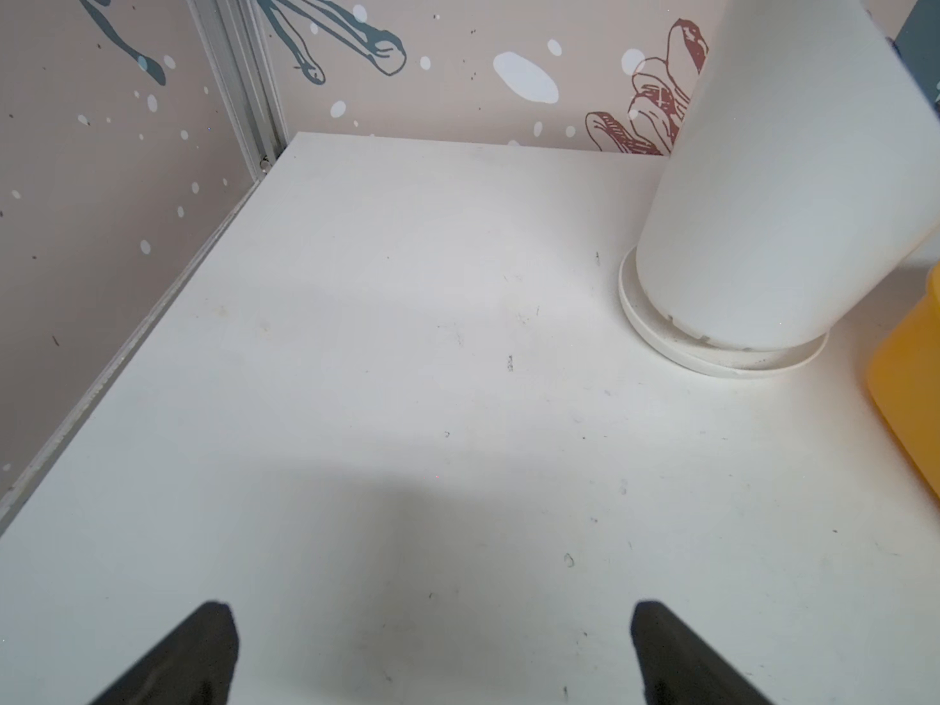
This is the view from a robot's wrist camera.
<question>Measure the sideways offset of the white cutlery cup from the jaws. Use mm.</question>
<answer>Roughly 140 mm right.</answer>
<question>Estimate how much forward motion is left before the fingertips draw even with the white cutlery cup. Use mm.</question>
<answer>Around 111 mm forward.</answer>
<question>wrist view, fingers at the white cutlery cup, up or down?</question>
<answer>Go up.</answer>
